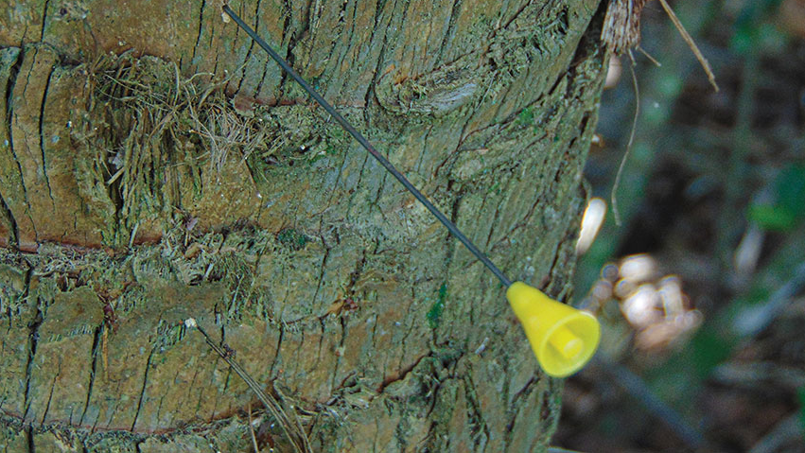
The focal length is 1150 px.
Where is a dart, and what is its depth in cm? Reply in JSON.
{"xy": [529, 302], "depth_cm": 31.4}
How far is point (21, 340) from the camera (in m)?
0.331
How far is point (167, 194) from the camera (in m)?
0.327
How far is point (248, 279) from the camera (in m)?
0.335
